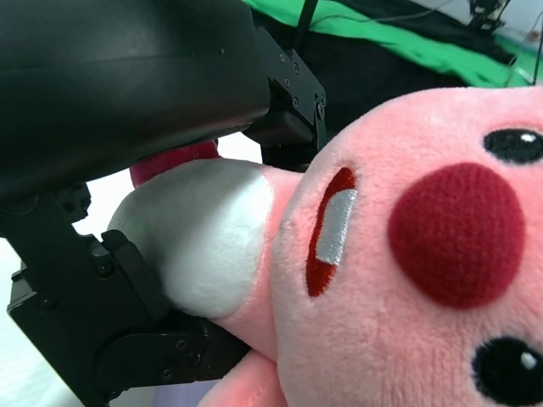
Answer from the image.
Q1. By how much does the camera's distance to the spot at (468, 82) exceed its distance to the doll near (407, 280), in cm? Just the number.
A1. 55.5

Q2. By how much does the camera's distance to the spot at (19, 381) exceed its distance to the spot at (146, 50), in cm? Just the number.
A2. 12.0

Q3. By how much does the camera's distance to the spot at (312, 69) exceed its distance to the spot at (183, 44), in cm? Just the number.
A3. 61.2

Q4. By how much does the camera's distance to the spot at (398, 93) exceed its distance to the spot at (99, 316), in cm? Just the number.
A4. 58.2

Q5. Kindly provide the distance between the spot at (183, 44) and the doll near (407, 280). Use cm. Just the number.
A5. 6.6

